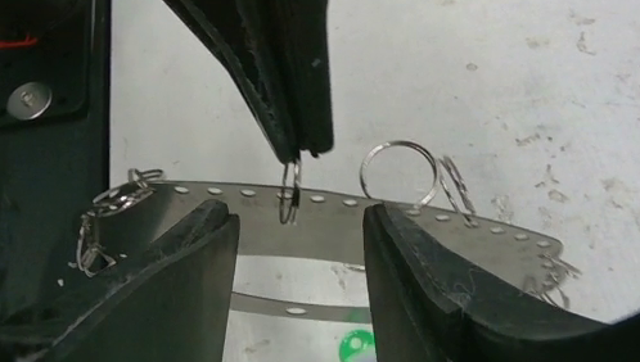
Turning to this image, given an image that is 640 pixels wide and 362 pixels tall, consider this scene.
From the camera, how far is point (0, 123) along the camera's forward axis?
359 millimetres

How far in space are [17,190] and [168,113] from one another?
0.104 m

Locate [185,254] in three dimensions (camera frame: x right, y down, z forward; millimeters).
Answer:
(-24, 13, 102)

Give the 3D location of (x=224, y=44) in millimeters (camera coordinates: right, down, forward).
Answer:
(-19, -27, 108)

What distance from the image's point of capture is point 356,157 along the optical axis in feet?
1.114

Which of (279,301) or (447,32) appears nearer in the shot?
(279,301)

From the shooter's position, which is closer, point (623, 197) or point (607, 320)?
point (607, 320)

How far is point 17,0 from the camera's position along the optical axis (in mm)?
356

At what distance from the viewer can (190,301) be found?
0.322 ft

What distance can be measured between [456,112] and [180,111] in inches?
6.98

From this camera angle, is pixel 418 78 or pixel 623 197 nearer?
pixel 623 197

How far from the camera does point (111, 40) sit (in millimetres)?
401

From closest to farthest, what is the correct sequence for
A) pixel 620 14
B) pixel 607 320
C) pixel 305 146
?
1. pixel 305 146
2. pixel 607 320
3. pixel 620 14

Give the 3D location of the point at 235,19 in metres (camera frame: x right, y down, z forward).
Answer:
(-0.016, -0.031, 0.104)

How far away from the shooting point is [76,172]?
13.57 inches

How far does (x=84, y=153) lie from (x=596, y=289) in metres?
0.309

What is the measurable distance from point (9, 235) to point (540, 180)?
0.313m

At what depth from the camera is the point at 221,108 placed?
1.186ft

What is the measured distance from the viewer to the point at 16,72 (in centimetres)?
37.5

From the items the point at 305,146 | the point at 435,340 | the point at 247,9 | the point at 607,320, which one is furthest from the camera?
the point at 607,320

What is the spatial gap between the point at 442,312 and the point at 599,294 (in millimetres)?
258

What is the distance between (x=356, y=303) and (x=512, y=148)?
0.436 ft

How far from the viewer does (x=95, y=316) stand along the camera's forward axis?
0.240ft
